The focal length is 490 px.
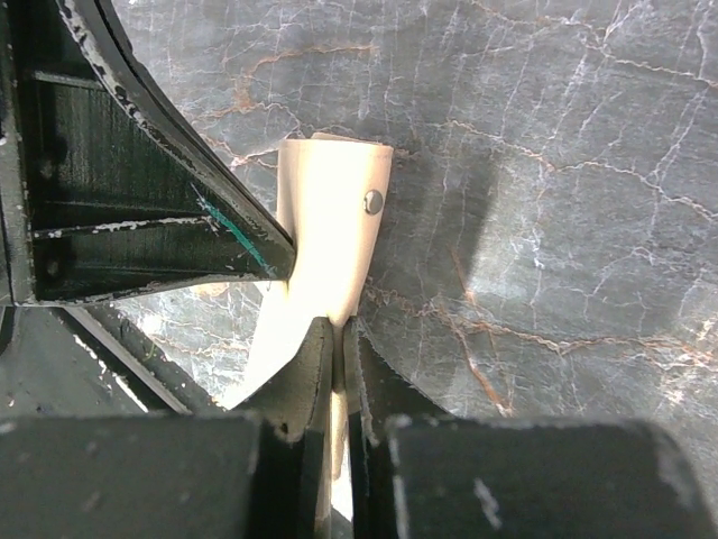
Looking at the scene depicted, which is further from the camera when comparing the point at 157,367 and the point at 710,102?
the point at 157,367

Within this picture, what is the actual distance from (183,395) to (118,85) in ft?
0.611

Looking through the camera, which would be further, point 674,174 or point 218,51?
point 218,51

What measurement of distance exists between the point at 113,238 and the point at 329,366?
81 millimetres

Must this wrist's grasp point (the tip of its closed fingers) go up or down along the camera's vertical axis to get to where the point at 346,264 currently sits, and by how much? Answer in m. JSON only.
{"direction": "up", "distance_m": 0.019}

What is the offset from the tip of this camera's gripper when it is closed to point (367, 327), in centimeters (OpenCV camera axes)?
(0.9, 0.5, 4.1)

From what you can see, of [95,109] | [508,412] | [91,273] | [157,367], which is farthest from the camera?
[157,367]

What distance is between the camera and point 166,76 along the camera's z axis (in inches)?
9.68

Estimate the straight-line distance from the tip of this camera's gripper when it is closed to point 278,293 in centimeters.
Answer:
4.7

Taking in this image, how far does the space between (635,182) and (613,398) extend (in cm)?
6.5

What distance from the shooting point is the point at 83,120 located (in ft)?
0.393

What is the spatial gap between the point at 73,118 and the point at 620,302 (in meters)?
0.159

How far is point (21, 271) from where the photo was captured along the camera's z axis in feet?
0.393

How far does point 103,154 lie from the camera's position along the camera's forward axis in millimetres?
127

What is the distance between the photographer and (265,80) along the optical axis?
0.213 metres

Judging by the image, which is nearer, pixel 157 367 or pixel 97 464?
pixel 97 464

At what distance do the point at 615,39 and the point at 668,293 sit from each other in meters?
0.076

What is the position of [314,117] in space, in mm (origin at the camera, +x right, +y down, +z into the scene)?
(-18, -63, 200)

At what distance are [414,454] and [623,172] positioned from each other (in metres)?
0.141

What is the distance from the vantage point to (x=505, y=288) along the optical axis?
0.163m

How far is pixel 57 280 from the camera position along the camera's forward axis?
0.444ft

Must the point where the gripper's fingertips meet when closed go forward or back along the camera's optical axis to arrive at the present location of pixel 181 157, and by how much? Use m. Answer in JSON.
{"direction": "back", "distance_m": 0.020}

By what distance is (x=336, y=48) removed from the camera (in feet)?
0.637

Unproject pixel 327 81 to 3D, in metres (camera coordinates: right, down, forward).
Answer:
(-0.013, -0.076, 0.196)

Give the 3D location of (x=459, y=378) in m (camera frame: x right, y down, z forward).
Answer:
(0.035, 0.039, 0.172)

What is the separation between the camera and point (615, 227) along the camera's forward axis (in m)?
0.146

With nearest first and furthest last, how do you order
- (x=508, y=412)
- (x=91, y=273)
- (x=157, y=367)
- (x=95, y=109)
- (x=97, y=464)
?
(x=97, y=464) < (x=95, y=109) < (x=91, y=273) < (x=508, y=412) < (x=157, y=367)
